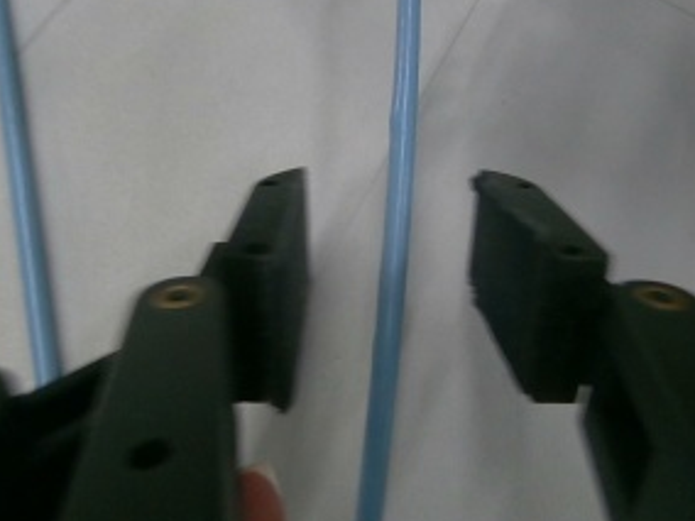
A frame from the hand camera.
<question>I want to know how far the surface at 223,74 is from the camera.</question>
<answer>The surface at 223,74 sits about 13.6 centimetres away.</answer>
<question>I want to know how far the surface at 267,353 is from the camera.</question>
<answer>The surface at 267,353 sits about 7.4 centimetres away.</answer>
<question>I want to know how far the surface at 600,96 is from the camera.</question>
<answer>The surface at 600,96 sits about 14.5 centimetres away.</answer>
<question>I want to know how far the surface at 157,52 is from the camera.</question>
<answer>The surface at 157,52 sits about 13.6 centimetres away.</answer>
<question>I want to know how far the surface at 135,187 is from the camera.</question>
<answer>The surface at 135,187 sits about 12.5 centimetres away.</answer>
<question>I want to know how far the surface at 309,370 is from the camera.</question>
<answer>The surface at 309,370 sits about 11.7 centimetres away.</answer>
